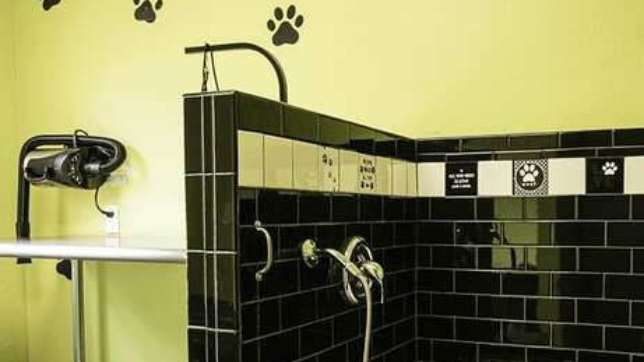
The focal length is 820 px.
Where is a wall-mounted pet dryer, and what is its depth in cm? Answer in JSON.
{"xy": [63, 168], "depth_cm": 274.9}
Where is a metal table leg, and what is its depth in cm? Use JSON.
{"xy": [78, 329], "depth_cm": 296.5}
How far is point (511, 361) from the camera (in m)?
2.352
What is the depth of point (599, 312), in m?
2.265
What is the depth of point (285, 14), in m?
2.653
